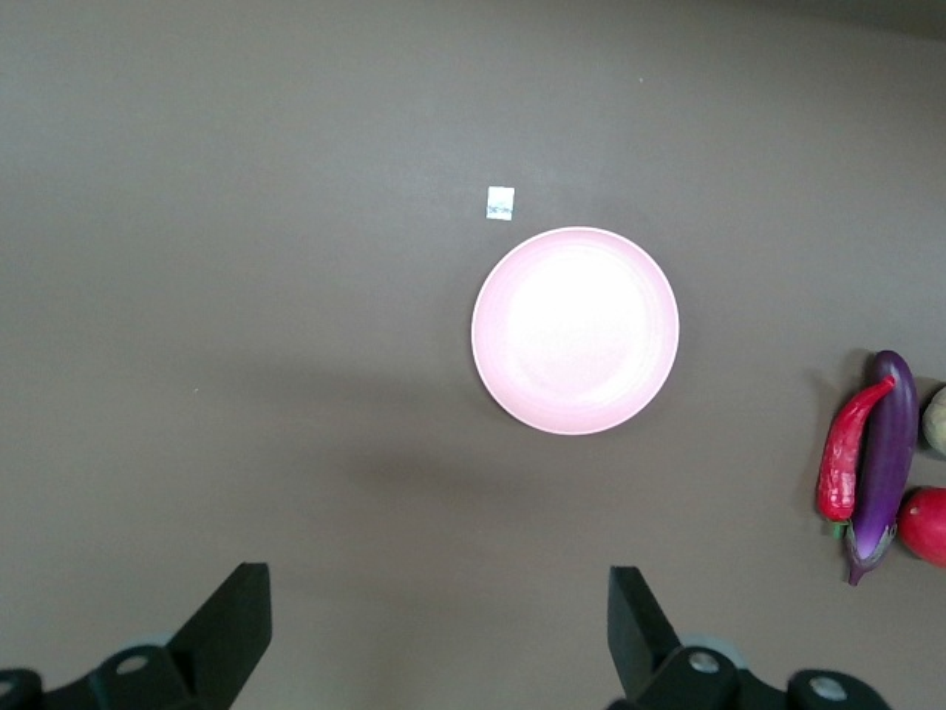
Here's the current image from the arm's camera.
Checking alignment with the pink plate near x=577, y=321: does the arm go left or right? right
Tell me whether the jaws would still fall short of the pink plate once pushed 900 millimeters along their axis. nope
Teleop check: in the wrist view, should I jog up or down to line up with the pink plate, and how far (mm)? up 66 millimeters
